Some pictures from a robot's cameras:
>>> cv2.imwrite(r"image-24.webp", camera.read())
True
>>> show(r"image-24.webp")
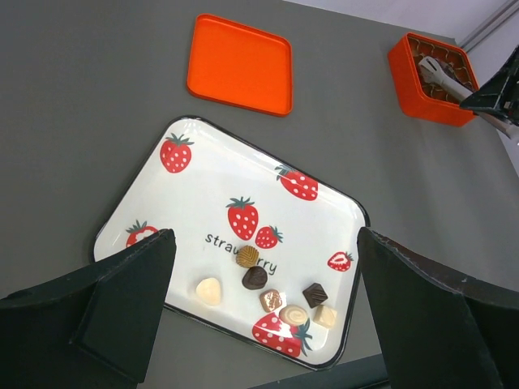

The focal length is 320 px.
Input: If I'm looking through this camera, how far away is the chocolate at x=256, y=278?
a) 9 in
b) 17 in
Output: b
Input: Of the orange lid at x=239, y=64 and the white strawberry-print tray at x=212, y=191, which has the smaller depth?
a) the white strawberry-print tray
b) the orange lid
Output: a
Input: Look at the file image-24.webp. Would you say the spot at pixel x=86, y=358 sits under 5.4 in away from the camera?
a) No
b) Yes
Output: b
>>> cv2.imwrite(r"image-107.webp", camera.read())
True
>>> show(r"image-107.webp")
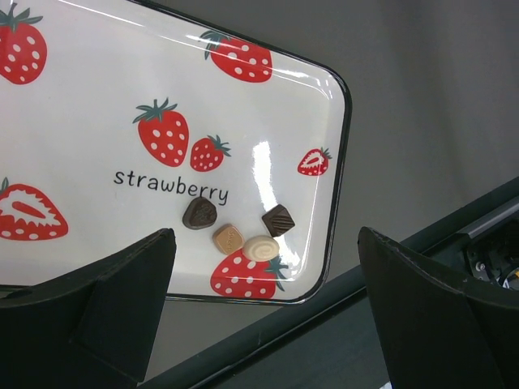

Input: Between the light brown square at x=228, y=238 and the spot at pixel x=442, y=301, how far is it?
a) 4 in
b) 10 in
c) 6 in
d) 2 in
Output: b
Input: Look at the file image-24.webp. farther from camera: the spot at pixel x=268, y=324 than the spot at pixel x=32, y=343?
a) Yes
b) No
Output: a
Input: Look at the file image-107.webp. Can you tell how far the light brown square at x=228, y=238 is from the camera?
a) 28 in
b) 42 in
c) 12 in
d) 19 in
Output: c
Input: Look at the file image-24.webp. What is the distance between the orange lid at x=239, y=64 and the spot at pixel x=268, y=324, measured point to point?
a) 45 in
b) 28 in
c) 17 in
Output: c
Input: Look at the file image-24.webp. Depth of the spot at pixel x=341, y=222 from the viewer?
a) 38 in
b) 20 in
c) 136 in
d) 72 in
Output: b
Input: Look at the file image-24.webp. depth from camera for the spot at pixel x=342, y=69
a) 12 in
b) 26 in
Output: b
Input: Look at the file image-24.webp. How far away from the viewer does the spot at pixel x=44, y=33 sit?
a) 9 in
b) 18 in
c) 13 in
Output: b
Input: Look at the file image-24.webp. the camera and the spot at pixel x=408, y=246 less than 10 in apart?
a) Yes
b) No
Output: b
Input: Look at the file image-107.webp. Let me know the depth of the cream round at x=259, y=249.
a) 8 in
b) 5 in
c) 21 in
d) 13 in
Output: d
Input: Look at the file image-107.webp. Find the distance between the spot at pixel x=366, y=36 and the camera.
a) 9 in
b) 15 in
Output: b
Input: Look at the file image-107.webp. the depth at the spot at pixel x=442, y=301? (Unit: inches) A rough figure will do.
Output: 3 in
